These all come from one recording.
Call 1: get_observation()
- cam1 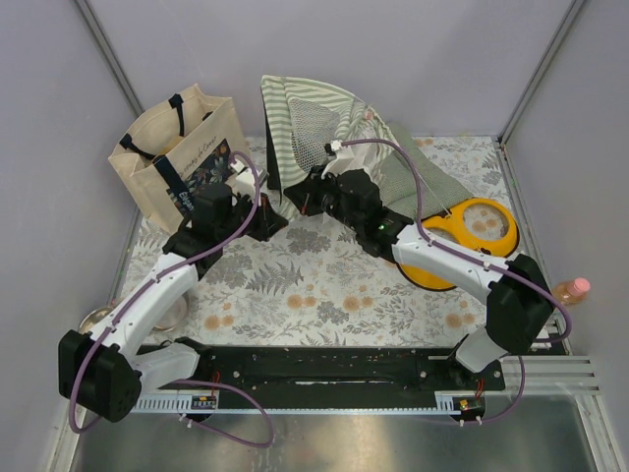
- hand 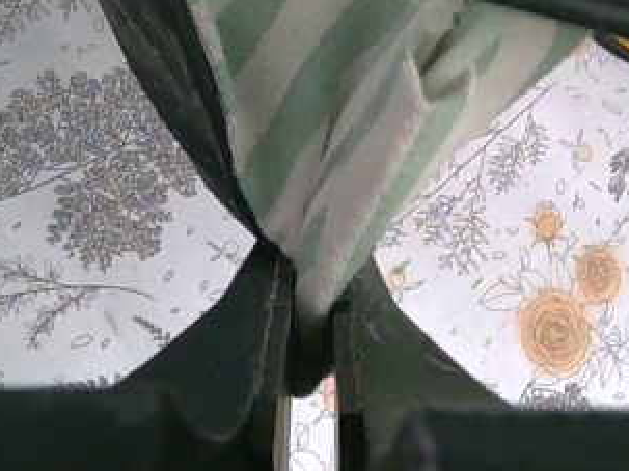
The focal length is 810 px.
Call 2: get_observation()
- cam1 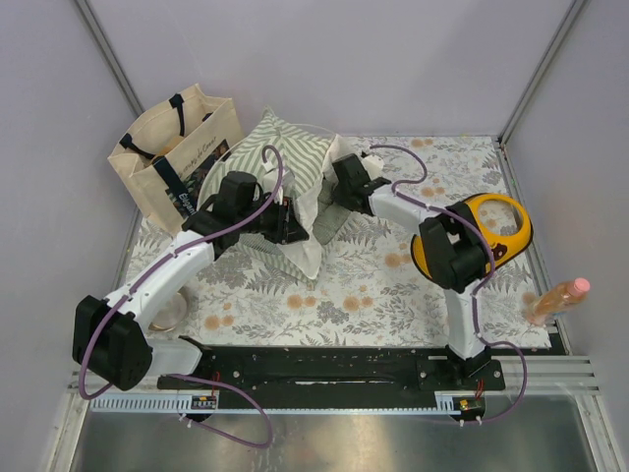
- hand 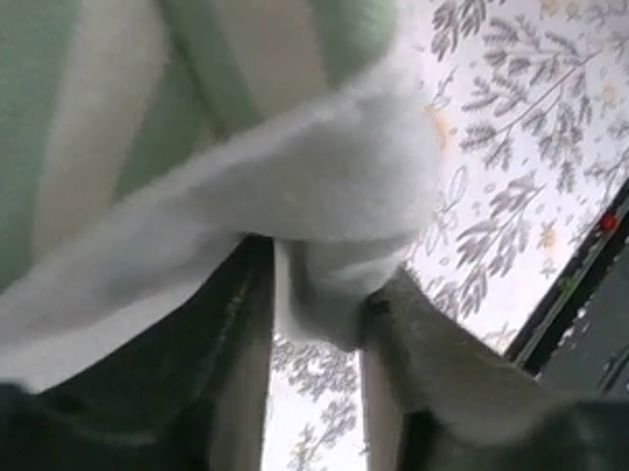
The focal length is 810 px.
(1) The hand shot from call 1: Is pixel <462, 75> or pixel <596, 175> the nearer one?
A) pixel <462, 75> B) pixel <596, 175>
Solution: A
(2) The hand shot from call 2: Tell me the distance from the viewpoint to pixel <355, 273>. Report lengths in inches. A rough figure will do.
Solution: 5 inches.
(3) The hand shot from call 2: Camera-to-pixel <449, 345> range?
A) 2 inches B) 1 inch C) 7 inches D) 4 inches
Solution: D
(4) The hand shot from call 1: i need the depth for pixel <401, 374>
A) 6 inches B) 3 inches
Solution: B
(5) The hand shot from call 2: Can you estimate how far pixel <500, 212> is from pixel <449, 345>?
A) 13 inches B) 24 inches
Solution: A
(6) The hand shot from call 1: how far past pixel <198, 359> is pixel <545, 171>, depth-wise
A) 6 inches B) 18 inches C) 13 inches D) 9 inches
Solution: C
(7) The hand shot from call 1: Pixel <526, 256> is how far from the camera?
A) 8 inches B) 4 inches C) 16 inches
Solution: C
